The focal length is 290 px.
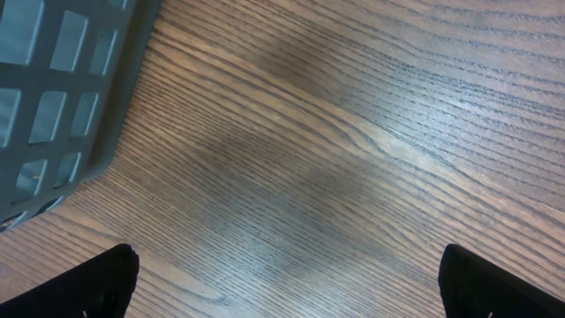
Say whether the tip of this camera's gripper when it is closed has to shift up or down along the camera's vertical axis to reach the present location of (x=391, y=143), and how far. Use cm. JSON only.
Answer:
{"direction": "up", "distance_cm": 4.4}

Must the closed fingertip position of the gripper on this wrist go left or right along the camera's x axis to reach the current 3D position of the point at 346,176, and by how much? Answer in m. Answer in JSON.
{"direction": "right", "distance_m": 0.042}

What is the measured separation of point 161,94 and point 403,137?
16.7 cm

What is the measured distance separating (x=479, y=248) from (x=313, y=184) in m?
0.11

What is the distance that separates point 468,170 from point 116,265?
0.622ft

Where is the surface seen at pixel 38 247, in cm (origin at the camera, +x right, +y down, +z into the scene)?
(-21.0, 7.5, 24.3)

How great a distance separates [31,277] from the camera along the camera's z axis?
0.25 meters

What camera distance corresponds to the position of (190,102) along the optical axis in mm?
200

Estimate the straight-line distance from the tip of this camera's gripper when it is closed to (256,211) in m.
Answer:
0.11

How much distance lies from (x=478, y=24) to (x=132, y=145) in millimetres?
240

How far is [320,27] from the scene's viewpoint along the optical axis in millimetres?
179

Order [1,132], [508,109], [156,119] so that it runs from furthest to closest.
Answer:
1. [156,119]
2. [508,109]
3. [1,132]

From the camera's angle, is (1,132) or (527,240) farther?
(527,240)

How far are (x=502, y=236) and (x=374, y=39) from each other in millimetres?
147

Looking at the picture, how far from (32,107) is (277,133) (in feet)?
0.41

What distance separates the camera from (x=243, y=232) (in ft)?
0.68

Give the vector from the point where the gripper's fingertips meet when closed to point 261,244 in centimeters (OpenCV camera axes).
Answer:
(-1.5, 2.7, 11.1)

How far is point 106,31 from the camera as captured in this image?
0.14 meters

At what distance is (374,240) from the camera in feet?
0.63

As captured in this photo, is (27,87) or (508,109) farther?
(508,109)

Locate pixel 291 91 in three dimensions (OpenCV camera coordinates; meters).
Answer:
(0.005, -0.045, 0.187)

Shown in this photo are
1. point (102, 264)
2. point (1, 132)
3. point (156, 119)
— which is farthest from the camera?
point (156, 119)

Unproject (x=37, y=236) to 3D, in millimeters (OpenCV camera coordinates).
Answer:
(-210, 65, 241)

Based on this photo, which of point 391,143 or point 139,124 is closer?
point 391,143

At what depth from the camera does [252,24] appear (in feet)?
0.61

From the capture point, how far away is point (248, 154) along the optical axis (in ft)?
0.65

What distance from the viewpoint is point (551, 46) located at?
0.16 meters
